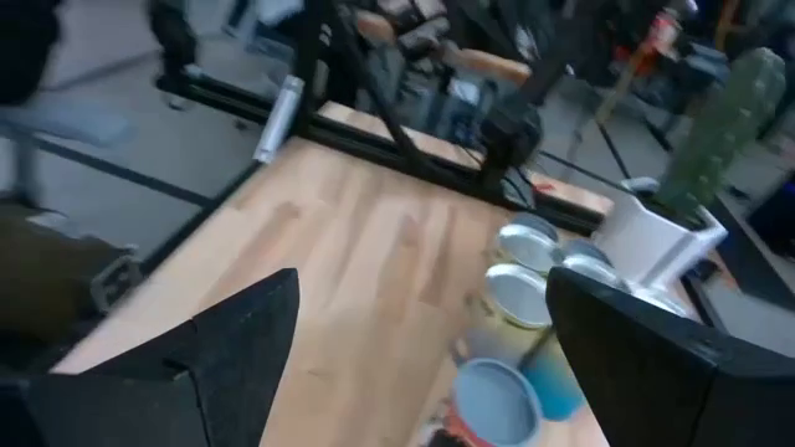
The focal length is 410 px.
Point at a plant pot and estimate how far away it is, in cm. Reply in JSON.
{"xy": [652, 248], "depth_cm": 55.6}
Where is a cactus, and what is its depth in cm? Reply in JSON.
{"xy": [740, 103], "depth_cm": 46.1}
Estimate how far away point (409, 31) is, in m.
0.398
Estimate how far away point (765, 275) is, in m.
2.517
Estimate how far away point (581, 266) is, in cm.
40.2
